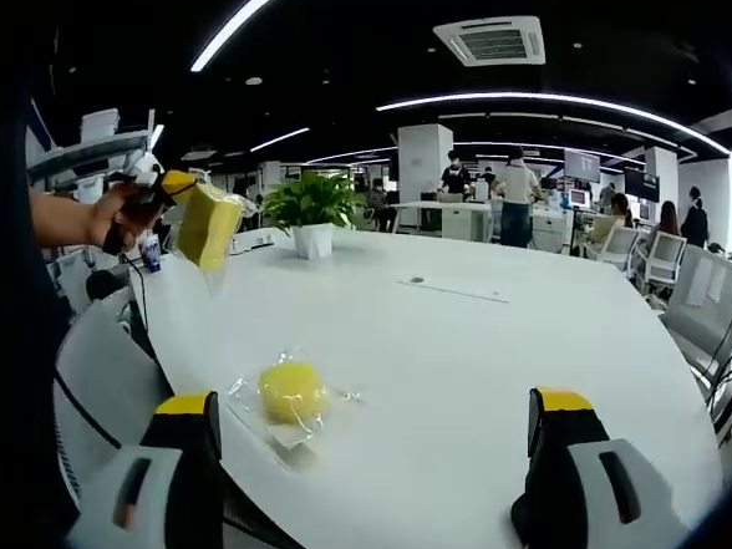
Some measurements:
- greater camera distance (the spot at pixel (477, 489), the white round counter at (472, 359)): white round counter at (472, 359)
- greater camera distance (the potted green plant at (309, 215), the spot at pixel (324, 346)): potted green plant at (309, 215)
- greater camera distance (the spot at pixel (443, 133), the spot at pixel (524, 411)): spot at pixel (443, 133)
- greater camera distance (the spot at pixel (234, 482), the spot at pixel (433, 182)): spot at pixel (433, 182)
- camera-to-spot at pixel (328, 220) distance (cm): 92
- estimated 3D distance, the spot at pixel (524, 411) to the white round counter at (472, 359) (cm): 13
